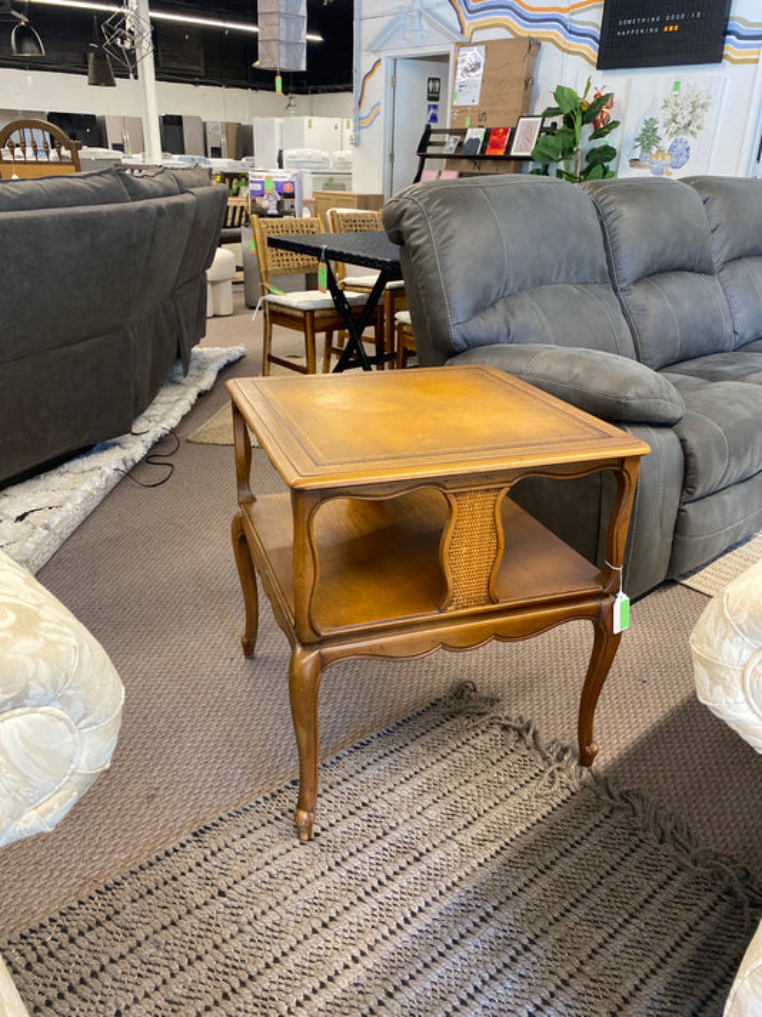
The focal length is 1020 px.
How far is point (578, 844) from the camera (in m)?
1.83
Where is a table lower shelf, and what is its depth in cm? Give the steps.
Location: (402, 562)
Opposite edges: (253, 554), (599, 574)
Apparent span = sqrt((599 - 253)^2 + (574 - 554)^2) = 347 px
True span: about 63.1 cm
Distance from the camera = focal length * true span / apparent span = 1020 * 63.1 / 347 = 185.5 cm
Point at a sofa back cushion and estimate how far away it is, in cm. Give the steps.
Location: (503, 266)
Opposite edges: (386, 229), (618, 303)
Apparent span = sqrt((618 - 386)^2 + (303 - 229)^2) = 244 px
True span: about 61.4 cm
Distance from the camera = focal length * true span / apparent span = 1020 * 61.4 / 244 = 256.7 cm
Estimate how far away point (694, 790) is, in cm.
195.1
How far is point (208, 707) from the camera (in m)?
2.12
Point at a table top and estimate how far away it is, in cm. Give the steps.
Location: (416, 425)
Opposite edges: (248, 422), (648, 448)
Apparent span = sqrt((648 - 248)^2 + (448 - 422)^2) = 401 px
True span: about 69.5 cm
Distance from the camera = focal length * true span / apparent span = 1020 * 69.5 / 401 = 176.8 cm
